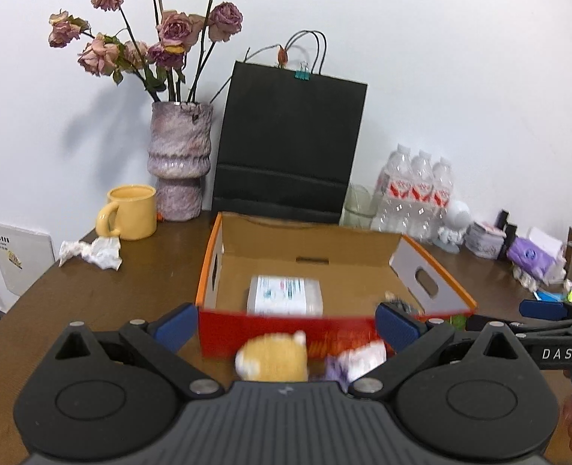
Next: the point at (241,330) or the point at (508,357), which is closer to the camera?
the point at (508,357)
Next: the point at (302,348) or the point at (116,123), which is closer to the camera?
the point at (302,348)
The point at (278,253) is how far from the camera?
approximately 46.5 cm
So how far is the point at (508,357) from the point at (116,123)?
approximately 75.8 cm
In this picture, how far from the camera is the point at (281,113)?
approximately 47.6 cm
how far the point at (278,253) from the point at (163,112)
approximately 33.2 cm
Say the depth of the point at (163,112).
approximately 44.4 cm
